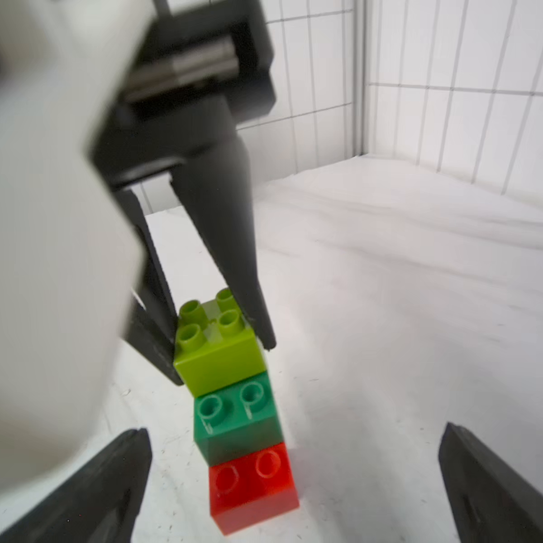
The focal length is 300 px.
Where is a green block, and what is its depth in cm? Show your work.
Position in the image: (236, 413)
Opposite edges: (194, 435), (275, 406)
Size in pixels = sqrt((275 - 194)**2 + (435 - 406)**2) = 86 px
Real size ~ 3.3 cm
Depth = focal length * real size / size in pixels = 300 * 3.3 / 86 = 11.5 cm
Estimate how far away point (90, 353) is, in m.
0.042
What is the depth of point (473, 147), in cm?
50.0
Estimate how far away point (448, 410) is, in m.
0.226
